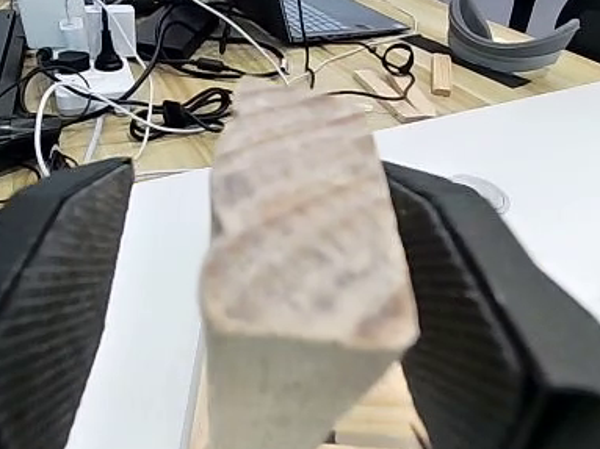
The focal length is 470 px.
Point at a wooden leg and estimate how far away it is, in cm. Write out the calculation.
Pixel: (306, 291)
Opposite edges: (201, 302), (410, 292)
Apparent span = sqrt((410 - 201)^2 + (302 - 292)^2) = 209 px
True span ≈ 2.8 cm
Depth = focal length * true span / apparent span = 470 * 2.8 / 209 = 6.3 cm
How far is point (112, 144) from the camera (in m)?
0.503
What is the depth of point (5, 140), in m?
0.450
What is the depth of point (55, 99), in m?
0.554
